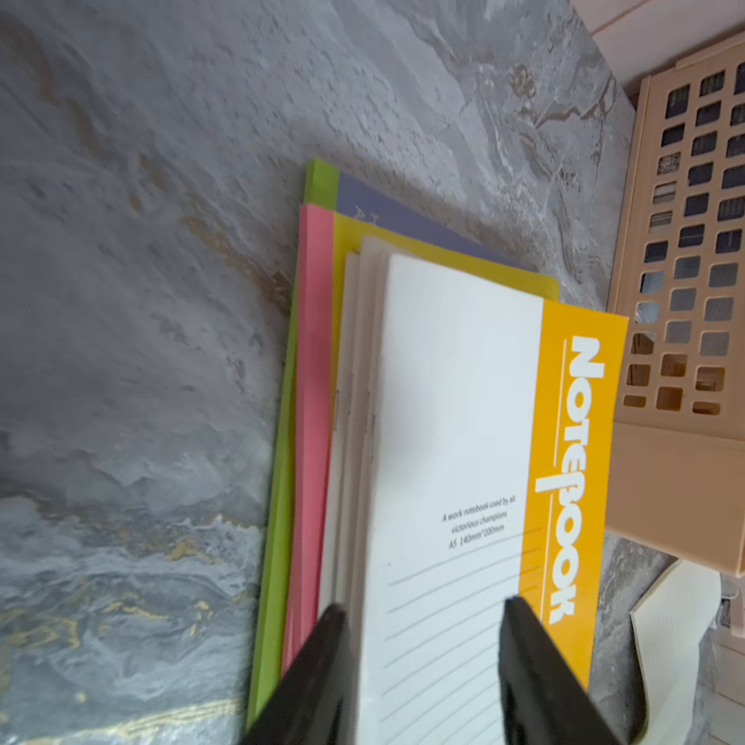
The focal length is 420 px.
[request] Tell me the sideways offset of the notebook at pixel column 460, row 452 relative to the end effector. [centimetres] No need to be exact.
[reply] Right: 1 centimetre.
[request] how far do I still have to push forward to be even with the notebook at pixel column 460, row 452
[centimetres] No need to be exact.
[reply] 5 centimetres.
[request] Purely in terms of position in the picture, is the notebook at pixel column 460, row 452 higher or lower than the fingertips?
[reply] In the picture, the notebook at pixel column 460, row 452 appears higher than the fingertips.
